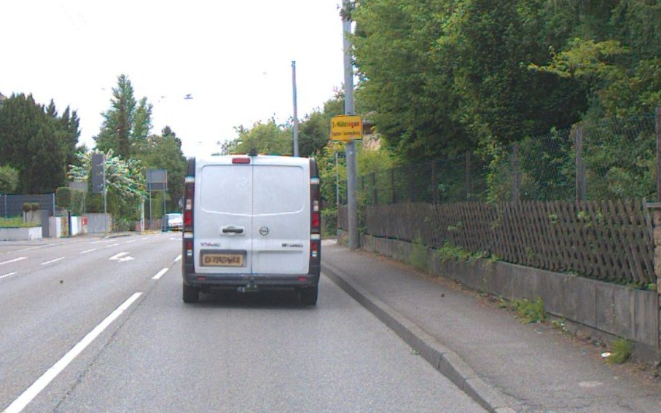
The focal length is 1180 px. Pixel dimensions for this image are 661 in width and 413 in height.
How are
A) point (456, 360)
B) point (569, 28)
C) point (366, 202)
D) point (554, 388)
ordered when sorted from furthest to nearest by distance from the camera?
1. point (366, 202)
2. point (569, 28)
3. point (456, 360)
4. point (554, 388)

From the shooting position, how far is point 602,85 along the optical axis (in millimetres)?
14057

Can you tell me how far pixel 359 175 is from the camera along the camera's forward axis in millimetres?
32166

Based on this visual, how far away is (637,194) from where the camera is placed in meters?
10.6

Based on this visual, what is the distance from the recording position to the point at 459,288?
1628 centimetres

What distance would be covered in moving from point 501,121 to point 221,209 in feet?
12.4

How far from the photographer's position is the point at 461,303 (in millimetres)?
14442

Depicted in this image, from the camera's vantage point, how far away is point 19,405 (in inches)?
323

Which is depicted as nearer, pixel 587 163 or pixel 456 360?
pixel 456 360

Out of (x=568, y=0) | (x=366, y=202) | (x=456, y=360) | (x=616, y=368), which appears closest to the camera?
(x=616, y=368)

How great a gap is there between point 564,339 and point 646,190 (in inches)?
58.9

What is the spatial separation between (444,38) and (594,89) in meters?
2.33

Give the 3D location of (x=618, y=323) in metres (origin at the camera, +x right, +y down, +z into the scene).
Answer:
(2.39, 0.92, 9.99)

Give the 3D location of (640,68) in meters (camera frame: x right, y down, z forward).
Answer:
(3.27, -1.40, 12.64)

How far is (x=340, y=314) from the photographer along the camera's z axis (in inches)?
580

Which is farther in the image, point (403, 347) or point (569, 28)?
point (569, 28)

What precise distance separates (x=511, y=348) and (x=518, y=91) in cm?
550

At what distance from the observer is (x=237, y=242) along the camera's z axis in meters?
14.8

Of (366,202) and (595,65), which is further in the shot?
(366,202)

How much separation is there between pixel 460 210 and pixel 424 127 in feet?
15.7

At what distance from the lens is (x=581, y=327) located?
11.2m

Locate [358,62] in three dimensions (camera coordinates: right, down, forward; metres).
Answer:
(0.49, -2.47, 21.20)

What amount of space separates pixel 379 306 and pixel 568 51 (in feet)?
12.1
